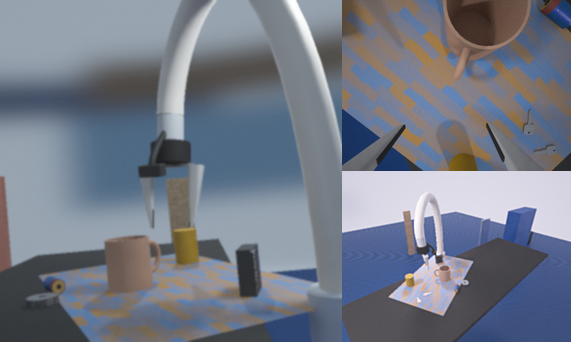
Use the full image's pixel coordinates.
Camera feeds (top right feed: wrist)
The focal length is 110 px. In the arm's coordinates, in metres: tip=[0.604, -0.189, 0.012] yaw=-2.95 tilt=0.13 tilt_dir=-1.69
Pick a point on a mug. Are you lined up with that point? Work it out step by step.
Mug: pixel (482, 27)
Going straight down, the gripper lands at: (448, 101)
Gap right in the picture ≈ 0.059 m
Gap up in the picture ≈ 0.126 m
Picture right, in the arm's axes = (cos(yaw), sin(yaw)) = (cos(-2.95), sin(-2.95)) = (-0.982, -0.190)
Picture up, in the arm's axes = (-sin(yaw), cos(yaw)) = (0.190, -0.982)
Move = gap right · picture right + gap up · picture up = 0.059 · (-0.982, -0.190) + 0.126 · (0.190, -0.982) = (-0.034, -0.135) m
New position = tip + move = (0.604, -0.189) + (-0.034, -0.135) = (0.570, -0.324) m
Distance to move = √((-0.034)² + (-0.135)²) = 0.139 m
Lined up (within 0.02 m)? 0.139 ≥ 0.02, so no
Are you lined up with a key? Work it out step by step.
Key: pixel (528, 126)
Going straight down, the gripper lands at: (448, 101)
Gap right in the picture ≈ 0.150 m
Gap up in the picture ≈ -0.051 m
Picture right, in the arm's axes = (cos(yaw), sin(yaw)) = (cos(-2.95), sin(-2.95)) = (-0.982, -0.190)
Picture up, in the arm's axes = (-sin(yaw), cos(yaw)) = (0.190, -0.982)
Move = gap right · picture right + gap up · picture up = 0.150 · (-0.982, -0.190) + (-0.051) · (0.190, -0.982) = (-0.157, 0.022) m
New position = tip + move = (0.604, -0.189) + (-0.157, 0.022) = (0.447, -0.167) m
Distance to move = √((-0.157)² + 0.022²) = 0.159 m
Lined up (within 0.02 m)? 0.159 ≥ 0.02, so no
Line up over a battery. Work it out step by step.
Battery: pixel (557, 12)
Going straight down, the gripper lands at: (448, 101)
Gap right in the picture ≈ 0.172 m
Gap up in the picture ≈ 0.141 m
Picture right, in the arm's axes = (cos(yaw), sin(yaw)) = (cos(-2.95), sin(-2.95)) = (-0.982, -0.190)
Picture up, in the arm's axes = (-sin(yaw), cos(yaw)) = (0.190, -0.982)
Move = gap right · picture right + gap up · picture up = 0.172 · (-0.982, -0.190) + 0.141 · (0.190, -0.982) = (-0.142, -0.171) m
New position = tip + move = (0.604, -0.189) + (-0.142, -0.171) = (0.462, -0.360) m
Distance to move = √((-0.142)² + (-0.171)²) = 0.222 m
Already lined up (within 0.02 m)? 0.222 ≥ 0.02, so no
